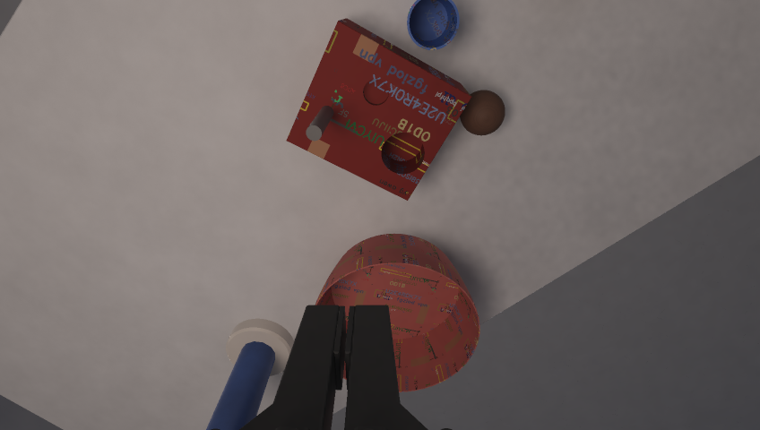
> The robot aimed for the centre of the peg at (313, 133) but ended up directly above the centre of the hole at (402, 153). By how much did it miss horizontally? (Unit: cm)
7.6 cm
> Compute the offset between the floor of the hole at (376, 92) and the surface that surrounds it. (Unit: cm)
0.6 cm
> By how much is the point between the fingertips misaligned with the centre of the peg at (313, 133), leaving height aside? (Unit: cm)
4.5 cm
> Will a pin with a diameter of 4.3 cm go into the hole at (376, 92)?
no
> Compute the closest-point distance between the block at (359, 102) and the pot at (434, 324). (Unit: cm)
6.2 cm
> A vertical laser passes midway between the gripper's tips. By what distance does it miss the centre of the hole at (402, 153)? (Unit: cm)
4.3 cm
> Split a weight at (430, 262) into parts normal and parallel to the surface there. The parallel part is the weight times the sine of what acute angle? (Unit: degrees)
84 deg
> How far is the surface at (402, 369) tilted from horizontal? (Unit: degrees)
82 deg
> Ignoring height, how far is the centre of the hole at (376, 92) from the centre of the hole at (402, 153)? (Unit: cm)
5.9 cm
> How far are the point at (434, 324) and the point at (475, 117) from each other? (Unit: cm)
28.2 cm
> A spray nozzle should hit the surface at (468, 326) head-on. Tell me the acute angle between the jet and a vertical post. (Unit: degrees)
82 deg
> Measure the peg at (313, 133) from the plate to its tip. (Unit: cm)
6.6 cm
